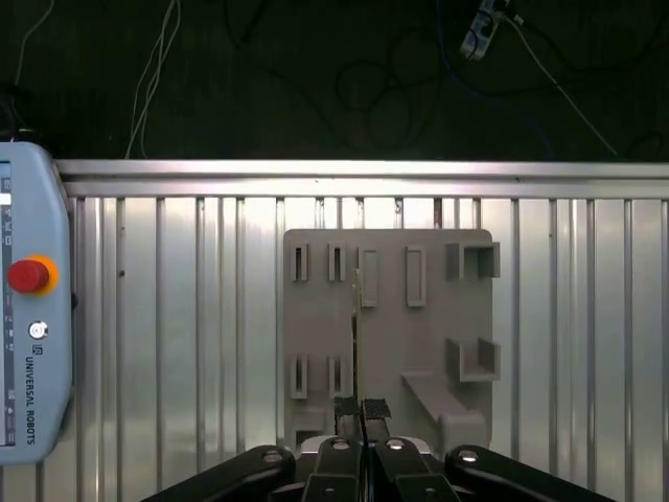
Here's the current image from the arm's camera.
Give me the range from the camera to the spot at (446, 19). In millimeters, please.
1253 millimeters

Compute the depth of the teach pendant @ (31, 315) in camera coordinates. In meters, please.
0.374 meters

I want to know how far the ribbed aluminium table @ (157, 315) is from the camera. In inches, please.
16.2 inches

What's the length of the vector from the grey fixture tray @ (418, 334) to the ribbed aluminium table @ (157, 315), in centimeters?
26.0 centimeters

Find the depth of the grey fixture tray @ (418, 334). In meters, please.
0.409 meters

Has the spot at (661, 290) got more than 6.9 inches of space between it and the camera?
yes

